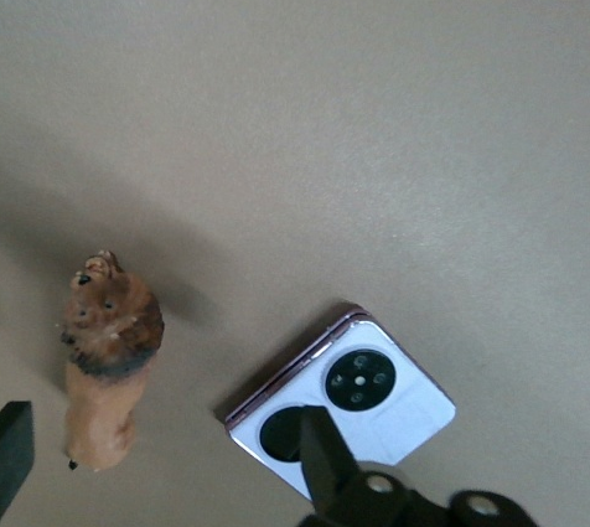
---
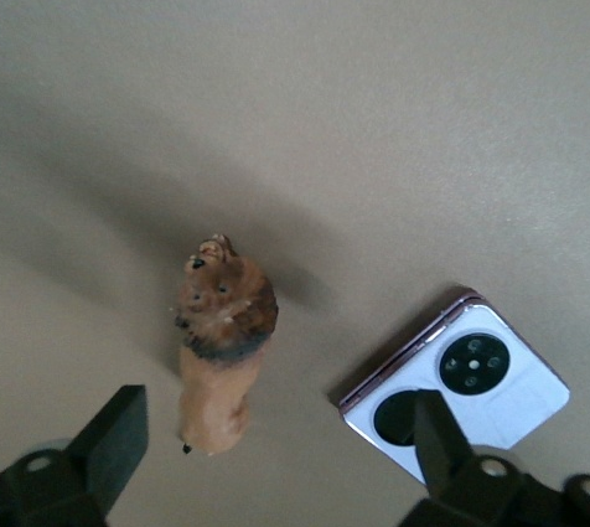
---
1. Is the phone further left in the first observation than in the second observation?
yes
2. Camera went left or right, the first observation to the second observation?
left
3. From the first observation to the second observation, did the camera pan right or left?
left
